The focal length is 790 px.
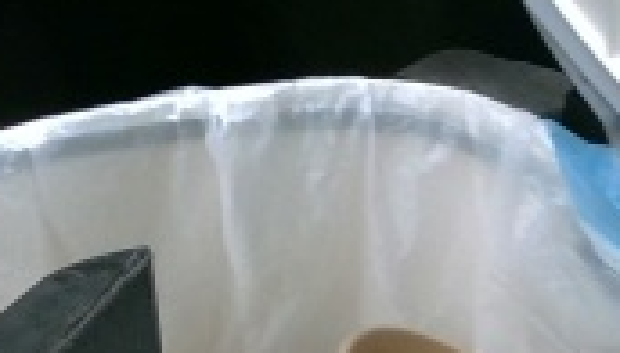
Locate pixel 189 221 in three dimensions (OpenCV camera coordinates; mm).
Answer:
(-37, 15, 256)

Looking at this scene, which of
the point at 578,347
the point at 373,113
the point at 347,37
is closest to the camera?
the point at 578,347

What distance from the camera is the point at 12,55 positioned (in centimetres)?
110.3

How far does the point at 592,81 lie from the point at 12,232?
16.9 cm

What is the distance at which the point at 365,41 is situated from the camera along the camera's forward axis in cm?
158.9

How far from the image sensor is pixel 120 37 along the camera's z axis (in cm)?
120.4

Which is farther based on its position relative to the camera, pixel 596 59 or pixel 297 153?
pixel 297 153

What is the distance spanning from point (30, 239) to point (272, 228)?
71 millimetres

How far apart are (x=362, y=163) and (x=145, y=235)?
0.072 m

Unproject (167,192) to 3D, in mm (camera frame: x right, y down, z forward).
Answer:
(-43, 5, 252)

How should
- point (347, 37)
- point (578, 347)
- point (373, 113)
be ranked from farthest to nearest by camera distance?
point (347, 37)
point (373, 113)
point (578, 347)

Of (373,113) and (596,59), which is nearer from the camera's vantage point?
(596,59)

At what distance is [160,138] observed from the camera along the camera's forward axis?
24.5cm

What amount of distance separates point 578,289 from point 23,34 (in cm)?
103.4

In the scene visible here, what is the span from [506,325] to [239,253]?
9.1cm

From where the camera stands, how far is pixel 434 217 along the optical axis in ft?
0.804

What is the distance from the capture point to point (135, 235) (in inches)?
10.08

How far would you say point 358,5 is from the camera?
5.018 ft

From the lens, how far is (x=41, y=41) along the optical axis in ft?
3.686

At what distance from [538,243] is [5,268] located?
0.155m

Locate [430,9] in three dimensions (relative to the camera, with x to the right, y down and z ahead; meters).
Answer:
(0.261, -0.354, 1.668)

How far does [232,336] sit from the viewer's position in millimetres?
278
